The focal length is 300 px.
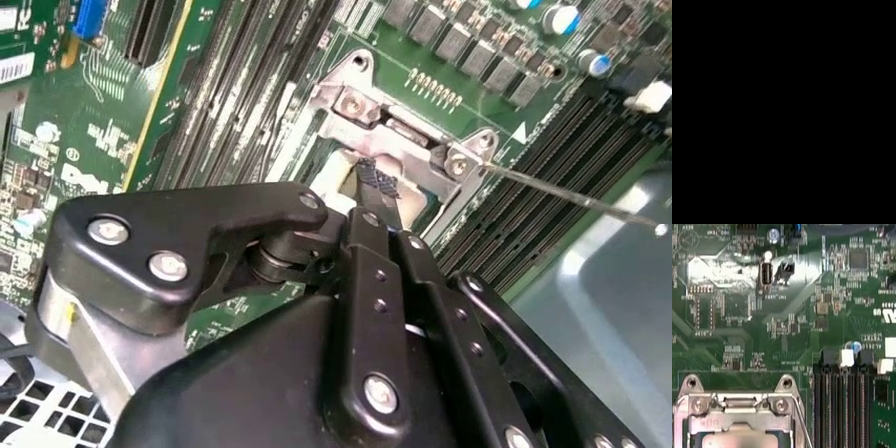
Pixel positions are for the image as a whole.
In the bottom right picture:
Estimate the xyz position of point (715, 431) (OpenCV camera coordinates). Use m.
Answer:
(-0.038, 0.053, 0.157)

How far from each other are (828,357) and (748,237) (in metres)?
0.09

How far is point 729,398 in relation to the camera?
0.16 m

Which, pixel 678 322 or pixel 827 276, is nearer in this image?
pixel 678 322

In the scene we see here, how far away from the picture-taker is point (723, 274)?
174mm

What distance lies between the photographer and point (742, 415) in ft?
0.53

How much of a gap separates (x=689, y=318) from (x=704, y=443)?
7.2 cm

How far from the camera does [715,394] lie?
0.16 meters

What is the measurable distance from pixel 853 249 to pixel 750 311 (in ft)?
0.24

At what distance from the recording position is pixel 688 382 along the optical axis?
0.16 metres

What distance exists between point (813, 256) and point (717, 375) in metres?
0.09

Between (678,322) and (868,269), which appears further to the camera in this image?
(868,269)

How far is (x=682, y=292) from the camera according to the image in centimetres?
16.8

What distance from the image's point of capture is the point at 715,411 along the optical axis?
15.9 centimetres

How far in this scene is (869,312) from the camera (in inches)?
7.45

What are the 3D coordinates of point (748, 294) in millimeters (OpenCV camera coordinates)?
(-21, -24, 176)
